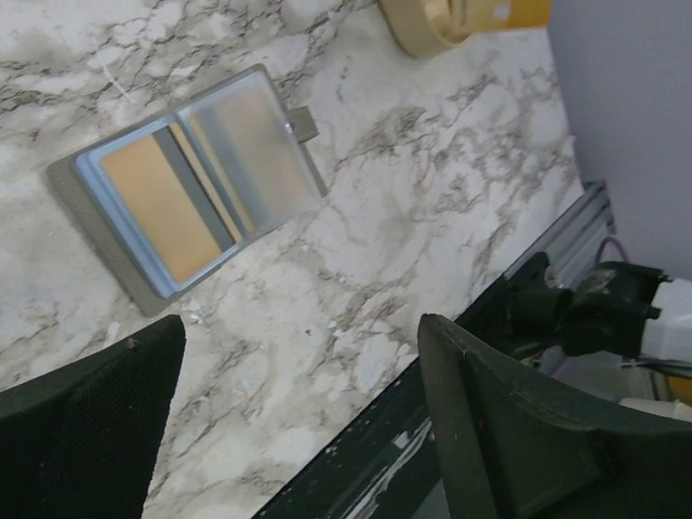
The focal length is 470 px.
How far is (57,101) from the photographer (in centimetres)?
25.3

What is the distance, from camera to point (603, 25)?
62.8 cm

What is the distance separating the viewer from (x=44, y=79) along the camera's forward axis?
0.249m

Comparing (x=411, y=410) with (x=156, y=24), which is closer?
(x=156, y=24)

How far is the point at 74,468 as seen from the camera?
0.258ft

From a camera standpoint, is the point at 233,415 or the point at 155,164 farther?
the point at 233,415

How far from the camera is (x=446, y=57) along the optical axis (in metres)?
0.487

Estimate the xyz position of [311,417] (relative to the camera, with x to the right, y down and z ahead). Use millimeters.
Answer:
(-27, 126, 369)

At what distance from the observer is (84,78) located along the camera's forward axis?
26.2 centimetres

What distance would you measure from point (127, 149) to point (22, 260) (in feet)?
0.271

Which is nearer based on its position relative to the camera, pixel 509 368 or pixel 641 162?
pixel 509 368

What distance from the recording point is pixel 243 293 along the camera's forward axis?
330 mm

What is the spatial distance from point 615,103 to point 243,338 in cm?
61.9

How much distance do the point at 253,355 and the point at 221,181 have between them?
12.6cm

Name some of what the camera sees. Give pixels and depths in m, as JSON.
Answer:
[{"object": "holder", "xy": [186, 189], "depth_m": 0.288}]

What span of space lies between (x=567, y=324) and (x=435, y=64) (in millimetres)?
292

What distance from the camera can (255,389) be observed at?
335 mm

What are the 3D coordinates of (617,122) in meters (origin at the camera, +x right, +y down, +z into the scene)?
(0.381, -0.192, 0.674)
